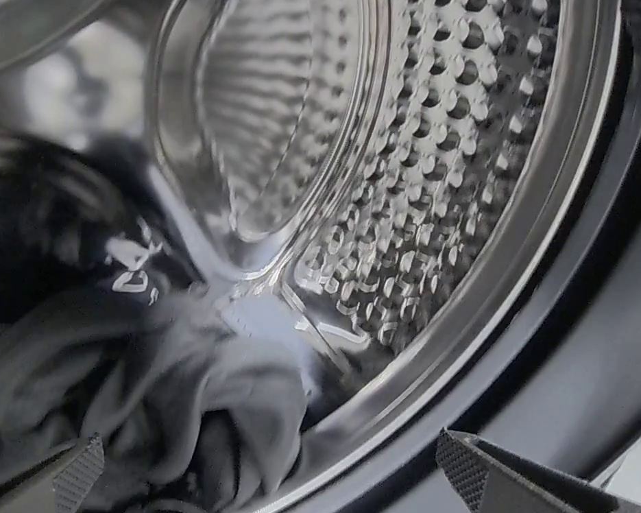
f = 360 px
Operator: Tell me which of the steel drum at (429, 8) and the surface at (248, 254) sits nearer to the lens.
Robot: the steel drum at (429, 8)
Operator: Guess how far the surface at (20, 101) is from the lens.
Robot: 6 inches
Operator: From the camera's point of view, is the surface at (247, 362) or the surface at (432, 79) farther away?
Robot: the surface at (432, 79)
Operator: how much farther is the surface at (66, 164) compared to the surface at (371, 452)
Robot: 2 inches
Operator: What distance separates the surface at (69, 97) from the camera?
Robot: 7 inches
